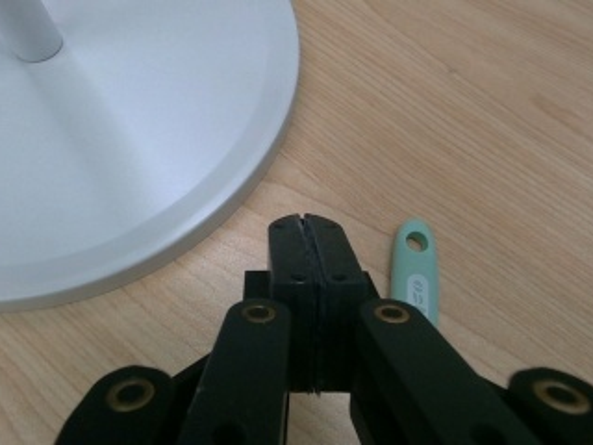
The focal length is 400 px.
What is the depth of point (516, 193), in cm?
15.2
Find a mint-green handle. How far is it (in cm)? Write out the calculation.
Location: (414, 262)
Opposite edges: (391, 272), (436, 272)
Apparent size = 436 - 391 = 45 px
Real size ≈ 1.5 cm
Distance from the camera = focal length * real size / apparent size = 400 * 1.5 / 45 = 13.3 cm
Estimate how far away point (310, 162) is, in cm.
15.6
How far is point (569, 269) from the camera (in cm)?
14.1
